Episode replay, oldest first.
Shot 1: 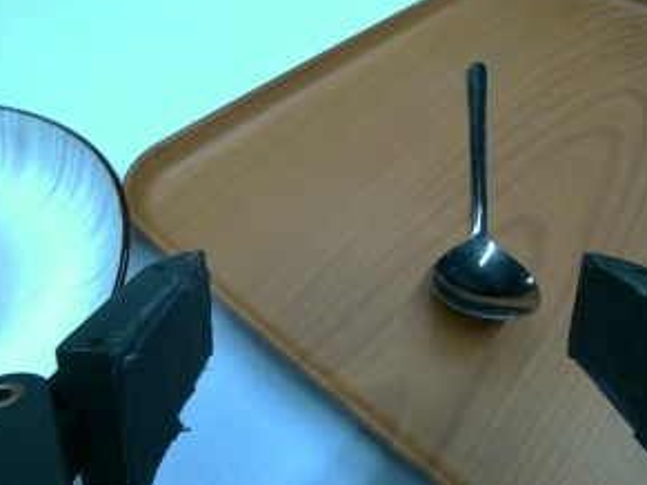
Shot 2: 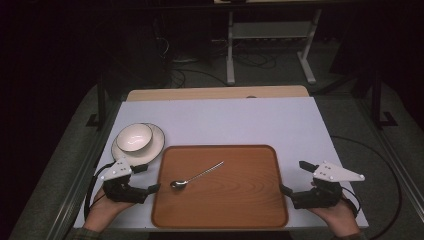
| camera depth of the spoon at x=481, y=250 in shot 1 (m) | 0.164 |
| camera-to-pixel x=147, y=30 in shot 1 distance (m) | 0.312 |
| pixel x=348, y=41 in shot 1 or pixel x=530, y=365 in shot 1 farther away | pixel x=348, y=41 in shot 1 |
